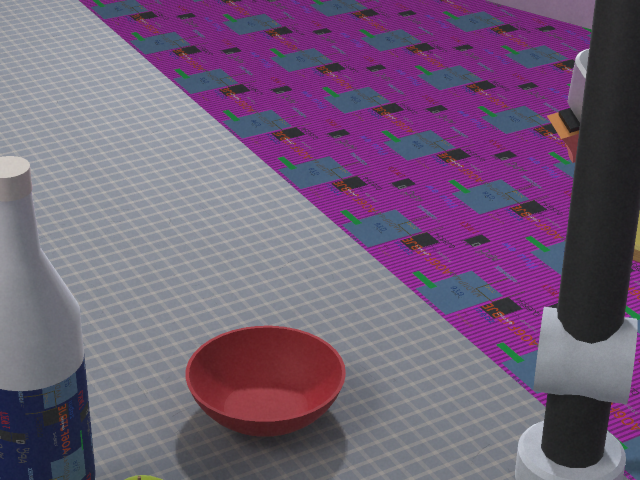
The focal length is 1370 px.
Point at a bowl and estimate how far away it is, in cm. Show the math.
Pixel: (265, 379)
Endpoints: (186, 381), (343, 381)
Span in pixels = 343 − 186 = 157 px
Actual span ≈ 12.8 cm
Distance = focal length × actual span ÷ span in pixels = 1370 × 12.8 ÷ 157 = 111.7 cm
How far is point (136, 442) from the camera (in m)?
1.112
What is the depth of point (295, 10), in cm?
396.9
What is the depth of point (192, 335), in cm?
124.2
